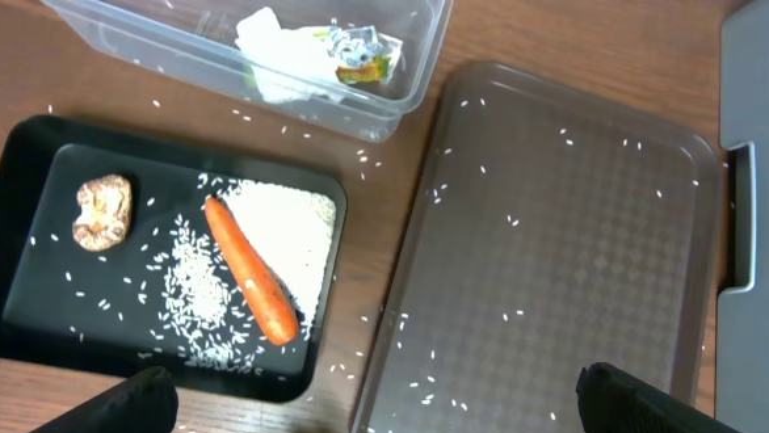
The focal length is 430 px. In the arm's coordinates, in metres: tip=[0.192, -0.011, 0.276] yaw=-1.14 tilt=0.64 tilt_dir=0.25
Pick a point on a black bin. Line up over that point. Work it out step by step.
Black bin: at (9, 236)
Going straight down, the gripper lands at: (331, 329)
Gap right in the picture ~ -0.262 m
Gap up in the picture ~ 0.071 m
Picture right, in the arm's axes = (cos(yaw), sin(yaw)) = (cos(-1.14), sin(-1.14)) = (0.418, -0.909)
Picture up, in the arm's axes = (-sin(yaw), cos(yaw)) = (0.909, 0.418)
Move = gap right * picture right + gap up * picture up = -0.262 * (0.418, -0.909) + 0.071 * (0.909, 0.418) = (-0.045, 0.268) m
New position = tip + move = (0.192, -0.011) + (-0.045, 0.268) = (0.147, 0.257) m
Length of the move = sqrt((-0.045)**2 + 0.268**2) = 0.272 m
Lined up before moving (within 0.02 m)? 0.272 >= 0.02, so no
